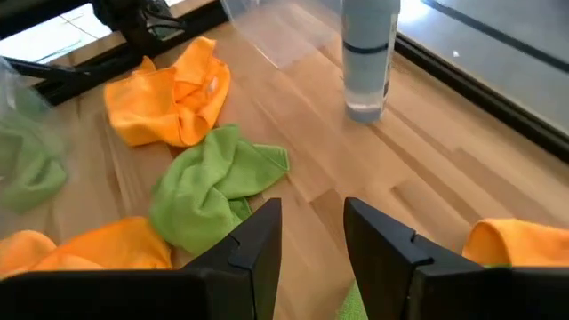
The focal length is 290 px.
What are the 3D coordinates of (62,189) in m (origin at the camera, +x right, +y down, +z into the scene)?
(-0.357, 0.045, 0.449)

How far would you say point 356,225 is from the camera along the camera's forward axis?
90 millimetres

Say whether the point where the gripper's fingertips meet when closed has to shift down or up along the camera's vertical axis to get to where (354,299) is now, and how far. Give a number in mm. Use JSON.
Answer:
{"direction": "down", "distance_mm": 109}

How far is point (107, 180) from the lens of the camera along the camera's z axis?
444mm

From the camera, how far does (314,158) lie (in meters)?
0.40

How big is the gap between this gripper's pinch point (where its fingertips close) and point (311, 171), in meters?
0.28

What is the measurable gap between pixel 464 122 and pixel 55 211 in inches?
23.82

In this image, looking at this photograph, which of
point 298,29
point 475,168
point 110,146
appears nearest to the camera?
point 475,168

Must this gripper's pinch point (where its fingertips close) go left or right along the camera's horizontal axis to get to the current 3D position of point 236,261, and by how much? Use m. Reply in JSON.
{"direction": "left", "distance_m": 0.022}

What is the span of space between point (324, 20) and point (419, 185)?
0.40 m

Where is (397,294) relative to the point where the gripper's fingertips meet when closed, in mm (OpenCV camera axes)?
(14, 12, -44)

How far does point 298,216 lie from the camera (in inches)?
14.18

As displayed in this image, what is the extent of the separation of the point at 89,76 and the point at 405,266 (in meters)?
0.70

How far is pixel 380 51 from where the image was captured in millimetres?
313

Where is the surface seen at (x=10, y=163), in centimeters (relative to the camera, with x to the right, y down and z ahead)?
(-37.4, 0.3, 38.2)

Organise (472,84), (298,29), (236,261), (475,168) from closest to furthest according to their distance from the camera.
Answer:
(236,261)
(475,168)
(472,84)
(298,29)

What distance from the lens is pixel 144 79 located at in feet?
1.73

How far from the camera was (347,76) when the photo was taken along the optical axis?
0.36 metres

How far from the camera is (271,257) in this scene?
0.256 feet

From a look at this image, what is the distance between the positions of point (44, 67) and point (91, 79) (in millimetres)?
72

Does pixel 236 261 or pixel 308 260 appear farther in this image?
pixel 308 260

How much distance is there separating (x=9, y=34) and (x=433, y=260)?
3.604ft

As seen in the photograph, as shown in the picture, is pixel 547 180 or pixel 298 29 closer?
pixel 547 180

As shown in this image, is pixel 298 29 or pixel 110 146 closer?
pixel 110 146

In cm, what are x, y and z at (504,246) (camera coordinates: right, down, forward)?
(20.9, 8.4, 27.9)

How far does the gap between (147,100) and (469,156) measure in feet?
1.67

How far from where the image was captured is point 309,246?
1.105ft
